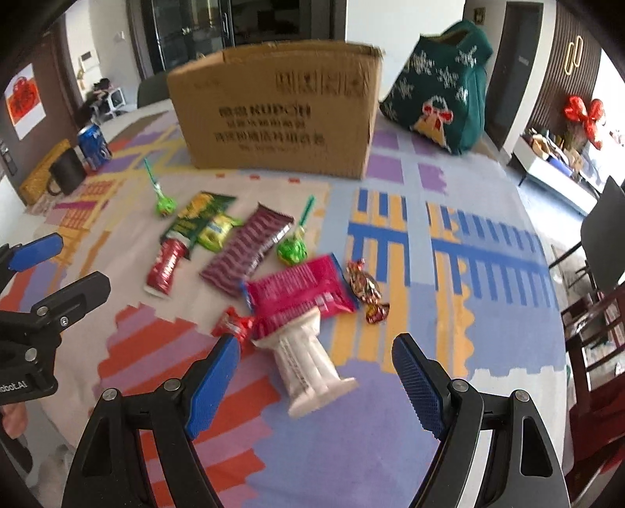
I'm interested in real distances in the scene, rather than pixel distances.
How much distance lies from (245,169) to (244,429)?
11.29 inches

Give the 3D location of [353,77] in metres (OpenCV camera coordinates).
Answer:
(0.033, -0.168, 0.160)

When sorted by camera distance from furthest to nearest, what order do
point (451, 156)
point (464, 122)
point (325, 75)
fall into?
point (451, 156) → point (464, 122) → point (325, 75)

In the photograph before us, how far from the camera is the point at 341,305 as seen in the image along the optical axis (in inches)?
7.01

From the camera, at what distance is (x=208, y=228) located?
21.6 cm

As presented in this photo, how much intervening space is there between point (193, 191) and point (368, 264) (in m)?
0.231

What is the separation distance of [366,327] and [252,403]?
103 millimetres

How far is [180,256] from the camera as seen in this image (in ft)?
0.663

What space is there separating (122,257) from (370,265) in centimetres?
27.6

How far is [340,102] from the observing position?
18.6cm

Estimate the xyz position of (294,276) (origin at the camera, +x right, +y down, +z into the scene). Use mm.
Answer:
(-17, 5, 188)

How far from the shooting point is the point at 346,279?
19.8 cm

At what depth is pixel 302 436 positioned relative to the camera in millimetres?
138

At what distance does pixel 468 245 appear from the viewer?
22.4 centimetres

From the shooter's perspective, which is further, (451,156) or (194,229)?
(451,156)

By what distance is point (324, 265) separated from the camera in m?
0.198

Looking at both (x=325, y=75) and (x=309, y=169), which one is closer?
(x=325, y=75)

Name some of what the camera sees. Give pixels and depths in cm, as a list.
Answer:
- green knitted bag (441, 90): 24.8 cm
- purple pack (246, 250): 20.9 cm
- red wafer pack (166, 265): 18.9 cm
- open cardboard box (277, 113): 20.6 cm
- white pack (308, 367): 14.1 cm
- pink pack (300, 295): 17.7 cm
